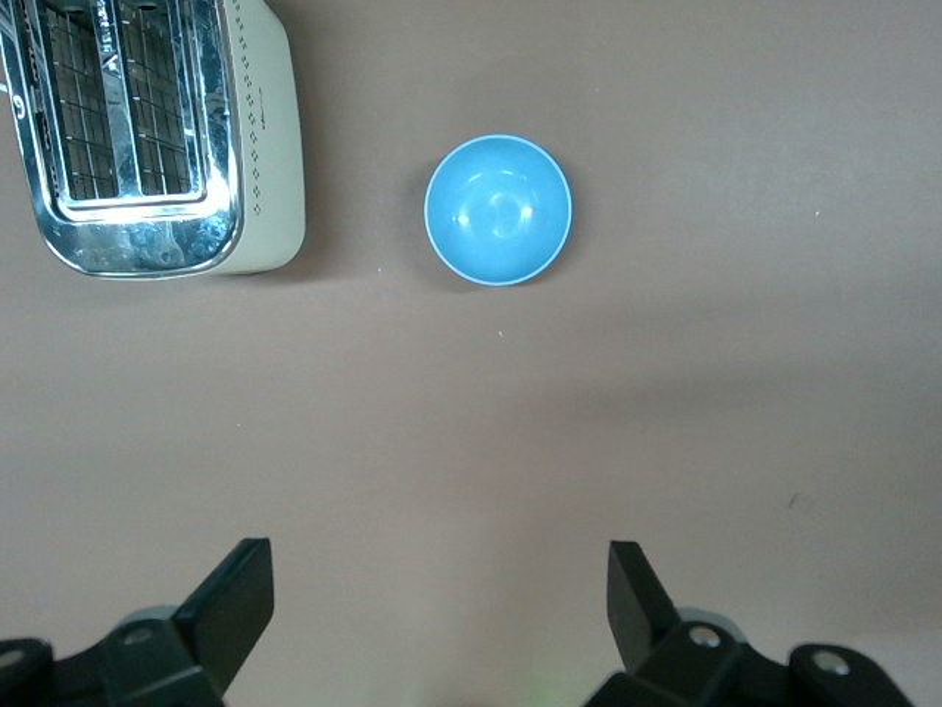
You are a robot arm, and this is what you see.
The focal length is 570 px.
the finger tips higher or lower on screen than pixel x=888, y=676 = Higher
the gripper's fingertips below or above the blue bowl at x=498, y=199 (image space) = Below
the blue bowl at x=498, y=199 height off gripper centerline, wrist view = Up 18 cm
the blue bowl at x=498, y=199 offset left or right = Right 3 cm
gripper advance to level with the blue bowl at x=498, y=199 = 41 cm
